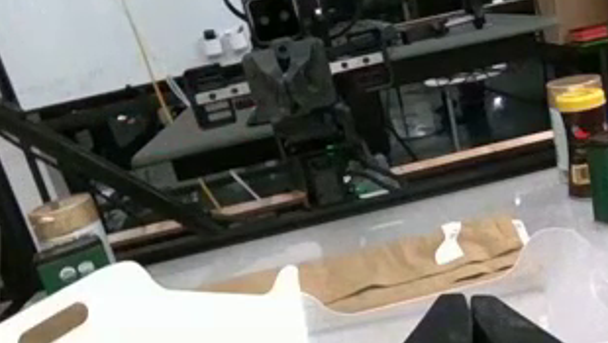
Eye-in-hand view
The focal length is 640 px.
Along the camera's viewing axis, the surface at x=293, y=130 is 0.72 m out.
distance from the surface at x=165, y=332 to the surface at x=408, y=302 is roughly 0.19 m
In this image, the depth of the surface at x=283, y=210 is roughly 0.85 m.
